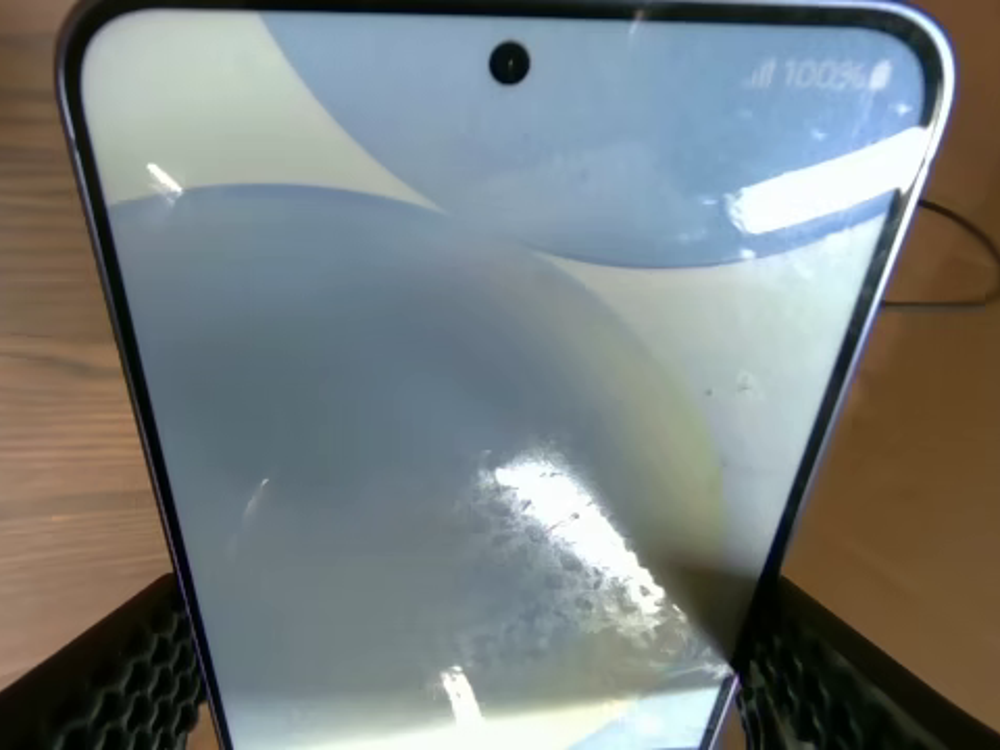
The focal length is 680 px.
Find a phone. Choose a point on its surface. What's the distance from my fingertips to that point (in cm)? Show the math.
Where the fingertips would meet: at (447, 616), depth ≈ 9.5 cm
Phone: at (496, 230), depth ≈ 6.4 cm
Ahead = object depth - fingertip depth = 6.4 - 9.5 = -3.1 cm
Right of the fingertips ≈ 0.5 cm
Down from the fingertips ≈ -4.8 cm
Straight-line distance = sqrt(ahead^2 + right^2 + down^2) = sqrt((-3.1)^2 + 0.5^2 + (-4.8)^2) = 5.7 cm
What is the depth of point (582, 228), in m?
0.06
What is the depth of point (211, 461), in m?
0.07
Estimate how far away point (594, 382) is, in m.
0.07
